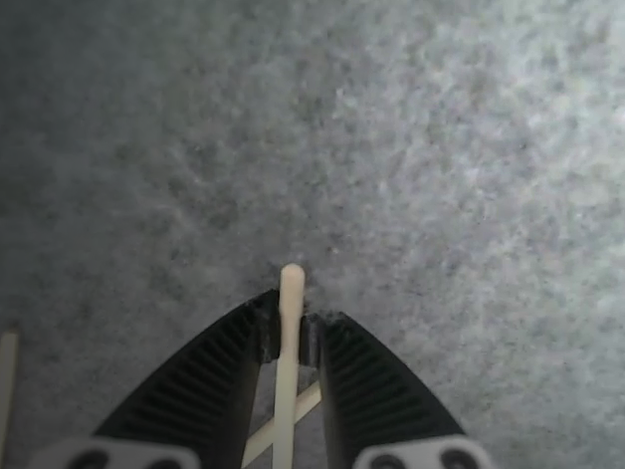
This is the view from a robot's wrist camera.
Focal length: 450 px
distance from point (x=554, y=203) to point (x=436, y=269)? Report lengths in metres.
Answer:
0.032 meters
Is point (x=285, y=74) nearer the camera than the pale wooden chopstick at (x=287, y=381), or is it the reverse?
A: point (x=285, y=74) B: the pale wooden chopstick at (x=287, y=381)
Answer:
A
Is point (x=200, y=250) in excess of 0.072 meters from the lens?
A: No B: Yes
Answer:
B
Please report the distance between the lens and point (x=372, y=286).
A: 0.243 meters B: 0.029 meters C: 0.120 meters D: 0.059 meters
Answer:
C
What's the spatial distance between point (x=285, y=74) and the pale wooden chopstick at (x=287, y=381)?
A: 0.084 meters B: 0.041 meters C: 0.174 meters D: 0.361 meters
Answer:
A
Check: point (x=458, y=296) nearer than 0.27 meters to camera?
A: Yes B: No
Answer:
A
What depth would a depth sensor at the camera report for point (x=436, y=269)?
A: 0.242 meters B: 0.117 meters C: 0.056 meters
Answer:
B
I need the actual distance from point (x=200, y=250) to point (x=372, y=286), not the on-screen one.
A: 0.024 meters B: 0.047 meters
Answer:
B
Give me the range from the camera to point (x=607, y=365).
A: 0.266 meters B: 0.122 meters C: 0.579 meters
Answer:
B
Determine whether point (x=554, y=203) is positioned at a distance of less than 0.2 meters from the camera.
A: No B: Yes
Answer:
B
